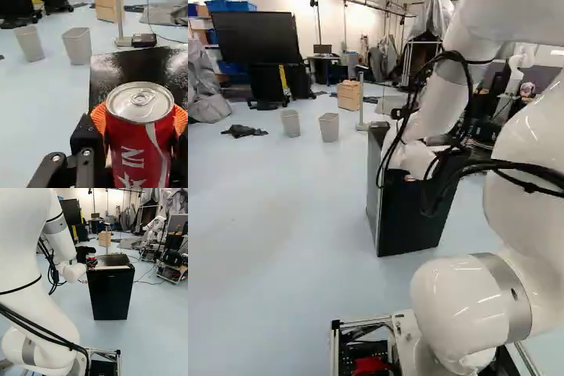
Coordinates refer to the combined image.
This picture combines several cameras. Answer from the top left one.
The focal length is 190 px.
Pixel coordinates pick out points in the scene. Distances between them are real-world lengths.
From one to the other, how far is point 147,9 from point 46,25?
7.244ft

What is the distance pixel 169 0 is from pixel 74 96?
4.089 metres

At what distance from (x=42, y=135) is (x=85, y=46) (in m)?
1.167

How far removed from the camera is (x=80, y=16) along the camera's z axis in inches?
174.03

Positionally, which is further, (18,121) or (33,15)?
(33,15)

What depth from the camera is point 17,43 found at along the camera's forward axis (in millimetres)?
3313

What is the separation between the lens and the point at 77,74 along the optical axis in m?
2.190

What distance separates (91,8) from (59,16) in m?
0.948

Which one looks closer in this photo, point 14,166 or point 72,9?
point 14,166

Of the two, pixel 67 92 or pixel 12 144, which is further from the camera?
pixel 67 92

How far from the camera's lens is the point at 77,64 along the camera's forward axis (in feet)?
7.773

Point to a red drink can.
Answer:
[139, 153]

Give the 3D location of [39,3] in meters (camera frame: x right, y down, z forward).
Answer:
(-1.375, -2.348, 5.114)

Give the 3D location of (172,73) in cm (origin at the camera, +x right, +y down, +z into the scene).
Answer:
(19.7, -5.1, 43.8)

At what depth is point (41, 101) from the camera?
74.21 inches

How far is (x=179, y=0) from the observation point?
4219 mm

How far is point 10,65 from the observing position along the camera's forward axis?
2.639 meters

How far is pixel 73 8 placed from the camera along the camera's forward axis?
503.6 centimetres
